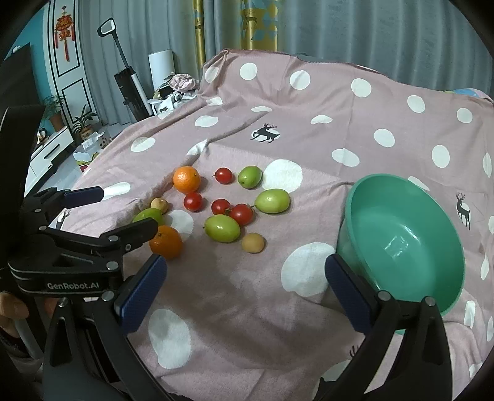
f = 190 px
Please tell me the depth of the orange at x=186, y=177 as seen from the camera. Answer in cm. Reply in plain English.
The distance from the camera to the orange at x=186, y=177 is 29 cm.
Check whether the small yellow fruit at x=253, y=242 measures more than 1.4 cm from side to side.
Yep.
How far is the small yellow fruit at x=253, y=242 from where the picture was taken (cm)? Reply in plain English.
From the viewpoint of this photo, the small yellow fruit at x=253, y=242 is 22 cm away.
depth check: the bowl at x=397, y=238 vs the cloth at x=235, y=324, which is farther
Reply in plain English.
Of the pair the bowl at x=397, y=238 and the cloth at x=235, y=324, the one farther out is the bowl.
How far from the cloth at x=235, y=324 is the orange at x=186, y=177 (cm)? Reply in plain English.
The real-world distance between the orange at x=186, y=177 and the cloth at x=235, y=324 is approximately 22 cm.
